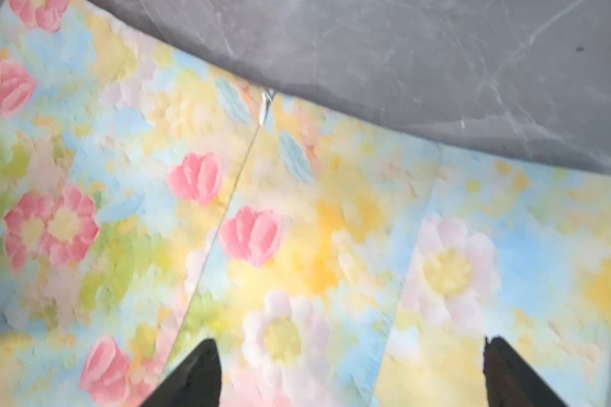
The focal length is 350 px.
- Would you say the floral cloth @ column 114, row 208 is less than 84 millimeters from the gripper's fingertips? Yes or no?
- no
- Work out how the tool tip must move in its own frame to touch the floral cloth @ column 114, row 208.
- left by 146 millimeters, down by 33 millimeters and forward by 115 millimeters
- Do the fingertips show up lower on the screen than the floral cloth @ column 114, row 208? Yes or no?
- yes
